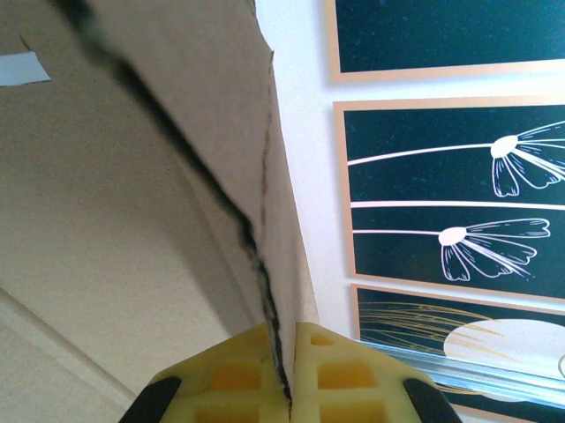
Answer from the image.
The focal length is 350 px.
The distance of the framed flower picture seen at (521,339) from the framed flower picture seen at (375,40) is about five hundred sixty-eight millimetres.
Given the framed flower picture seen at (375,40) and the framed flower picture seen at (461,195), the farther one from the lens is the framed flower picture seen at (461,195).
